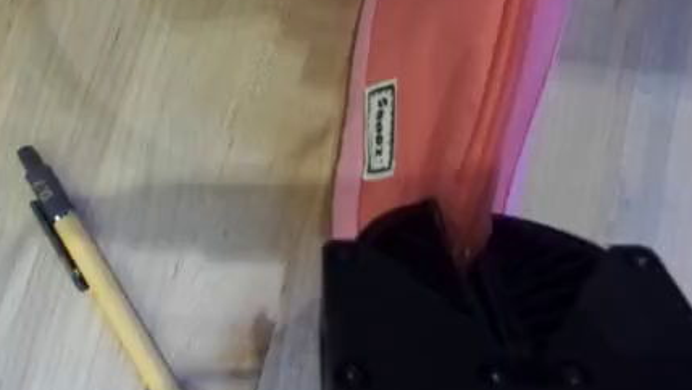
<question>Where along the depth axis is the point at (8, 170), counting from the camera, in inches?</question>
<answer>~9.7 inches</answer>
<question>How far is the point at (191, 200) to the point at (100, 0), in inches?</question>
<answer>~4.0 inches</answer>
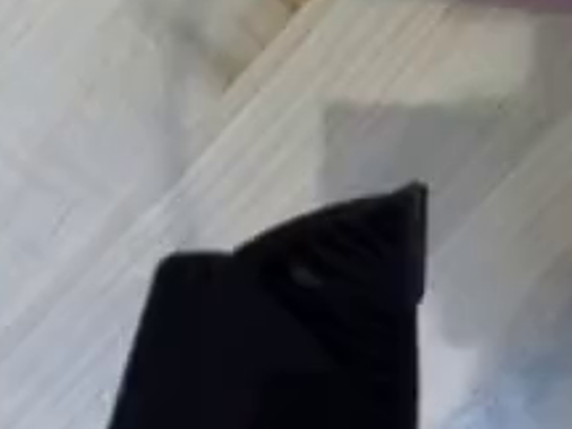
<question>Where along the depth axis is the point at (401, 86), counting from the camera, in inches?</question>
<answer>~12.9 inches</answer>
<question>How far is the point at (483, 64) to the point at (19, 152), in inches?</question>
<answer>~6.5 inches</answer>
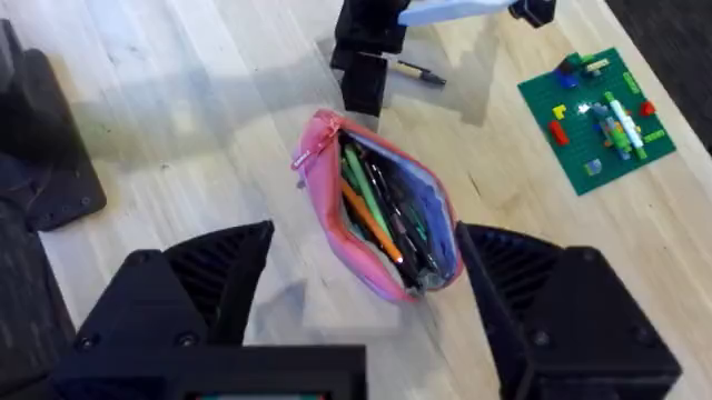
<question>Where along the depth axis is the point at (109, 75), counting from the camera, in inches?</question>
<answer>~18.4 inches</answer>
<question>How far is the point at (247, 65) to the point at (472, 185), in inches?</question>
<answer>~12.1 inches</answer>
